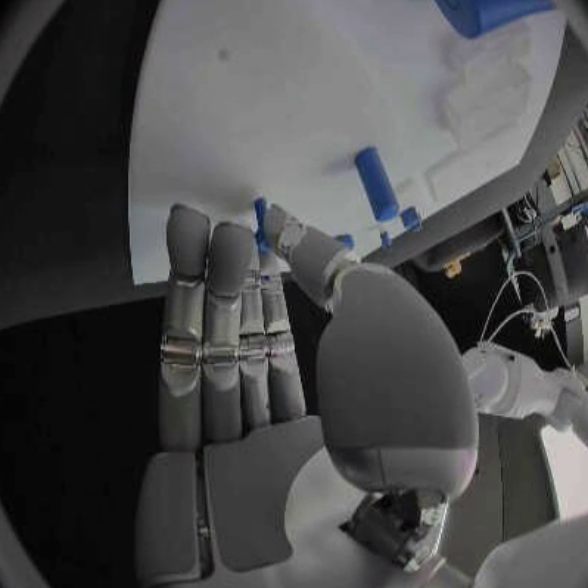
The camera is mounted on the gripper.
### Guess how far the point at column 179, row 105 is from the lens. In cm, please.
6.6 centimetres

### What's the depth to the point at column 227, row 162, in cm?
10.7 centimetres

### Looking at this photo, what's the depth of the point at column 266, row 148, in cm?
10.7 centimetres

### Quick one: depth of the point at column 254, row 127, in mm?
93 millimetres

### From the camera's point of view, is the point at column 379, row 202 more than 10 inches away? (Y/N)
N

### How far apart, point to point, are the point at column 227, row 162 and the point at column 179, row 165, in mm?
29 millimetres

